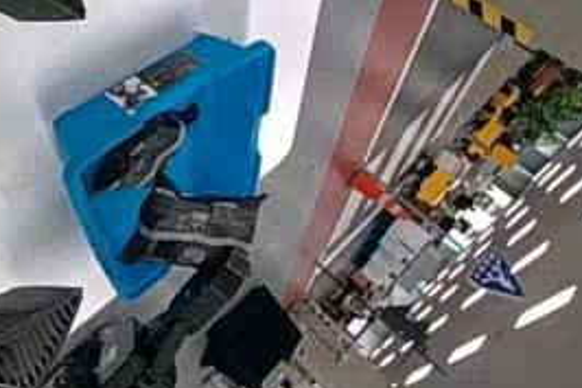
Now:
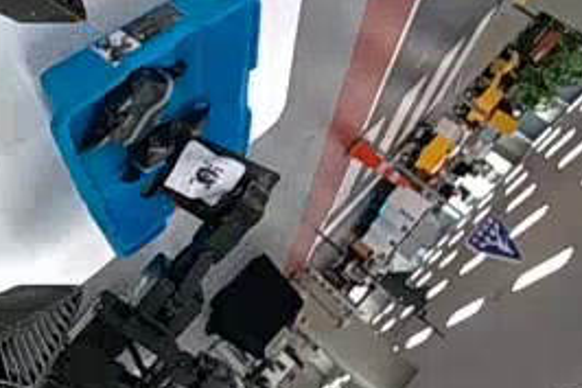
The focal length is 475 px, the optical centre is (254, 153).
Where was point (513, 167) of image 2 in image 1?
[513, 201]
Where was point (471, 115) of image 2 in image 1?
[471, 148]
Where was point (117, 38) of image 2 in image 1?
[132, 84]
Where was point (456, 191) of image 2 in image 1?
[456, 224]
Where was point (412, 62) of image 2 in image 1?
[414, 96]
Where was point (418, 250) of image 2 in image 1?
[419, 283]
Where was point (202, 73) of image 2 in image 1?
[214, 118]
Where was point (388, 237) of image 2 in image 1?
[388, 269]
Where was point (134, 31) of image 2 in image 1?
[149, 78]
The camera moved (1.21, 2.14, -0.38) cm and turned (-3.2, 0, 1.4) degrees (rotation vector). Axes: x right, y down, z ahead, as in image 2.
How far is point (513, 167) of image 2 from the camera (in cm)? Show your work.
Match in image 1: (513, 201)
Lens distortion: small
Without the rotation = (513, 201) rotated by (3.2, 0, -1.4) degrees = (513, 168)
Parallax in y = 168 - 167 = 1 px, too small to triangulate
Estimated depth ≈ 865.6 cm
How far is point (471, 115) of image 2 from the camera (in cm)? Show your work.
Match in image 1: (471, 148)
Lens distortion: small
Without the rotation = (471, 148) rotated by (3.2, 0, -1.4) degrees = (471, 116)
Parallax in y = 116 - 115 = 1 px, too small to triangulate
Estimated depth ≈ 866.7 cm
